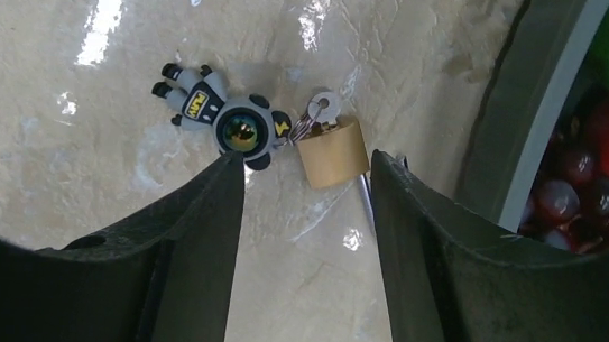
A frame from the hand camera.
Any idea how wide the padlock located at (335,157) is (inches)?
1.2 in
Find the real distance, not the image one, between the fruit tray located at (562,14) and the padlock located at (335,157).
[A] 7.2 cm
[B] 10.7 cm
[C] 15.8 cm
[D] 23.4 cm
[B]
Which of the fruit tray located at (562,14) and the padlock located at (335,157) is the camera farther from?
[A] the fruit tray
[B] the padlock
[B]
